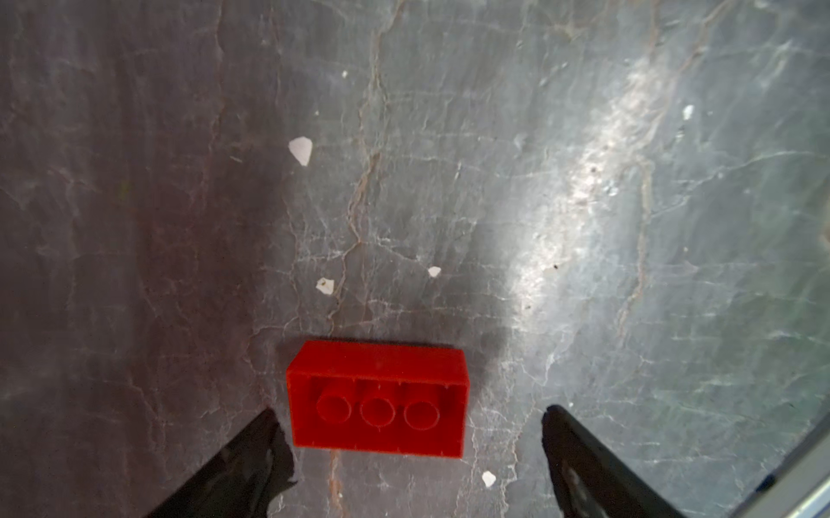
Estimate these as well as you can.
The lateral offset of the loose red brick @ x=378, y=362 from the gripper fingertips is 1.3cm to the left.
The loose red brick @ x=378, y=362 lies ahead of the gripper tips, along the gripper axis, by 1.8cm.
